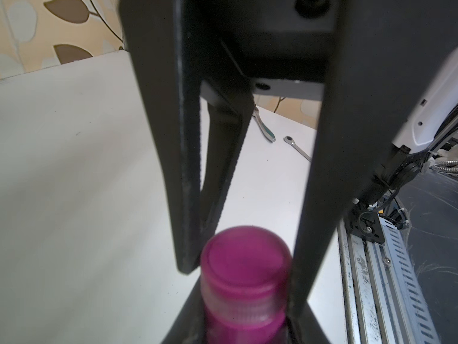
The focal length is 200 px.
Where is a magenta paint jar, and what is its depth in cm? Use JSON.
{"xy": [244, 243], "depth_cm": 7.8}
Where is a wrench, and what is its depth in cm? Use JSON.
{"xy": [288, 139], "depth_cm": 52.2}
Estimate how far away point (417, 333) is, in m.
0.268
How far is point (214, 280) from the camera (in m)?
0.066
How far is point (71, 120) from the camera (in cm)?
36.7
